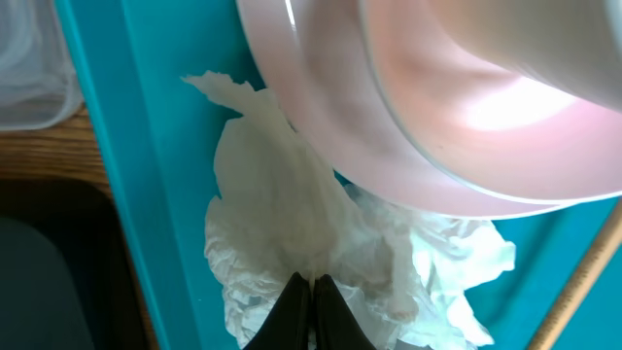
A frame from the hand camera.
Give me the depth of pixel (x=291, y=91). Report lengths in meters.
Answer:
Estimated at 0.113 meters.
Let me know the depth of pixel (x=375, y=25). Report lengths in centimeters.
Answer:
About 11.1 centimeters from the camera.
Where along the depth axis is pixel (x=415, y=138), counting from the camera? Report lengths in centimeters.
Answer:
8.5 centimeters from the camera.
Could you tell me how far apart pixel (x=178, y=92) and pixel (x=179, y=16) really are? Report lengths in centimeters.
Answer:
Just about 2.9 centimeters.
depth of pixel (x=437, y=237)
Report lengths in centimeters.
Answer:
Close to 12.5 centimeters.
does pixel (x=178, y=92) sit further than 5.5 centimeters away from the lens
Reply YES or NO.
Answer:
YES.
